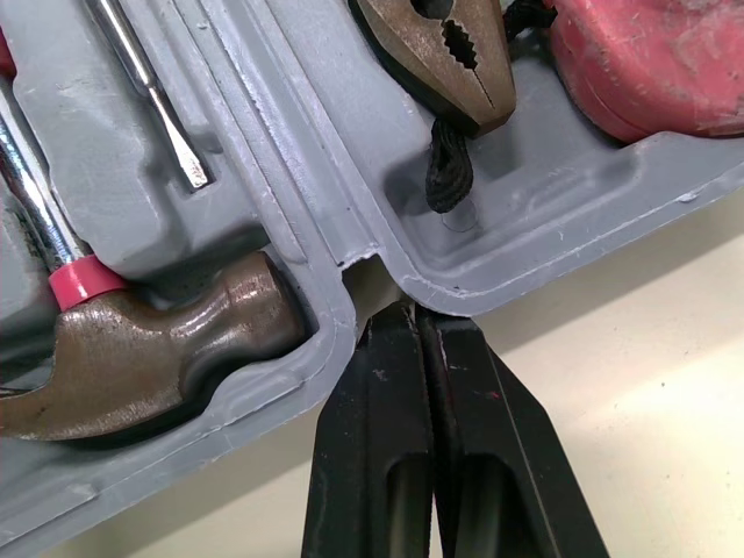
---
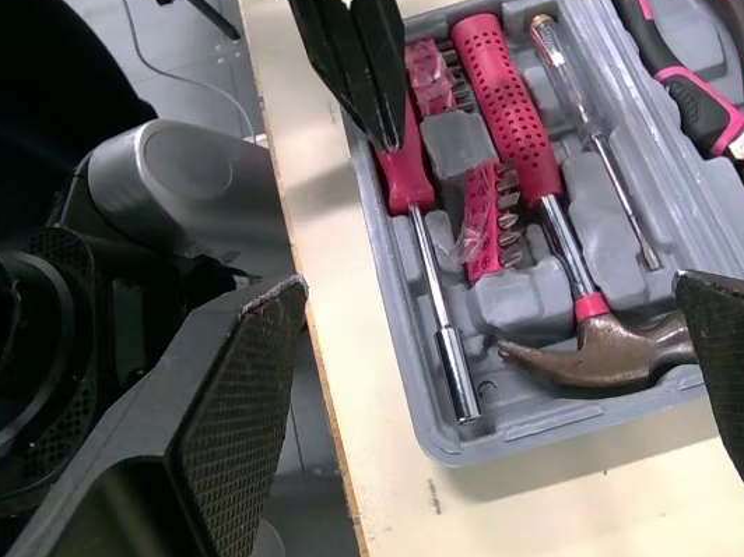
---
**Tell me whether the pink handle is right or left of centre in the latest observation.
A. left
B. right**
B.

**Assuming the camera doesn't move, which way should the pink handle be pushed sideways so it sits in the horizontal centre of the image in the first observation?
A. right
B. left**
A.

